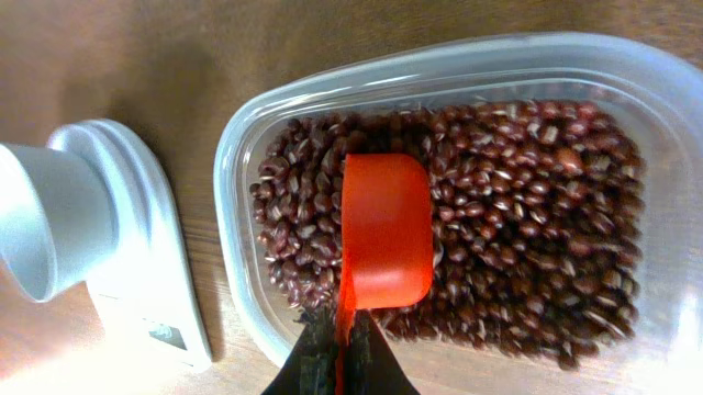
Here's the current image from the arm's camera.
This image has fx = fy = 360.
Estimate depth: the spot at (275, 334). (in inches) About 6.1 inches from the camera.
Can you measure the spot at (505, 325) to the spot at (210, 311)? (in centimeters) Roughly 24.8 centimeters.
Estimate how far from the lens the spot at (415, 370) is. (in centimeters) Approximately 20.5 centimeters.
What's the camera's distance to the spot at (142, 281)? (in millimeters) It's 299 millimeters away.
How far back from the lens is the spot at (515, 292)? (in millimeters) 123 millimeters from the camera.
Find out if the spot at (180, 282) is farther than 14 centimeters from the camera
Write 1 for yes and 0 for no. 1
